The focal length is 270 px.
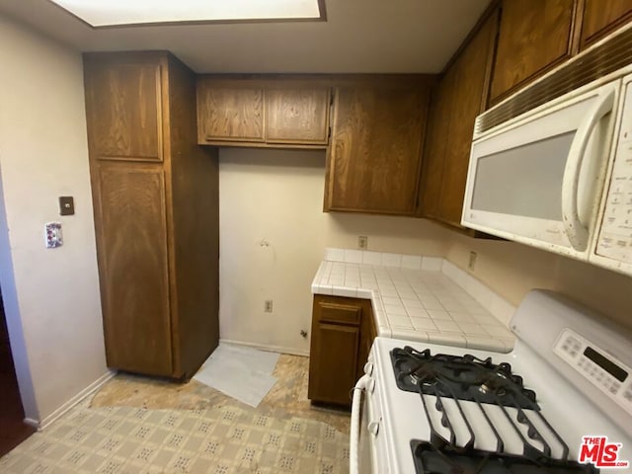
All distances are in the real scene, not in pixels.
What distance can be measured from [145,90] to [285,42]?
0.93 metres

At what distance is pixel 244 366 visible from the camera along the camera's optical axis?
2.34m

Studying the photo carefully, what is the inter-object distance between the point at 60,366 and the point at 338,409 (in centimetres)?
183

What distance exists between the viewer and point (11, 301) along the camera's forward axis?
1.51 metres

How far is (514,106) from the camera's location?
746mm

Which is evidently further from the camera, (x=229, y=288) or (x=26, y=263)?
(x=229, y=288)

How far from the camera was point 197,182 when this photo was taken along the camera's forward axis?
81.6 inches

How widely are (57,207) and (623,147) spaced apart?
2386mm

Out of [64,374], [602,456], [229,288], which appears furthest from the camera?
[229,288]

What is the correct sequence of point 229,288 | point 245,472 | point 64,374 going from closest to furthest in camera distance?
point 245,472
point 64,374
point 229,288

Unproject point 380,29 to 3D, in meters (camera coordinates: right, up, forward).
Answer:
(0.32, 1.02, 1.34)

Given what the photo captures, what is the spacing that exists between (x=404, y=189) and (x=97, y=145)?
6.81ft

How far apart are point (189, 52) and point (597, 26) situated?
6.10 feet

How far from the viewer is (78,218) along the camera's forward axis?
1791mm

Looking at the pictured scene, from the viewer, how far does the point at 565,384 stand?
0.80m

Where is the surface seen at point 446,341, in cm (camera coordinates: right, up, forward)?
(56, -45, 118)

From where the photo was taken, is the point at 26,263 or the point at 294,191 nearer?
the point at 26,263

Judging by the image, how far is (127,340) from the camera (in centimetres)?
203

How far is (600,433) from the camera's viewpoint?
2.19ft

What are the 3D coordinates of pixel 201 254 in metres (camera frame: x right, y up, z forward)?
(-0.92, -0.14, 2.21)

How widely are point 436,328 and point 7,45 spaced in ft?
8.29

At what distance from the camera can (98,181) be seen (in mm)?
1848

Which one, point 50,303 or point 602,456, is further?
point 50,303
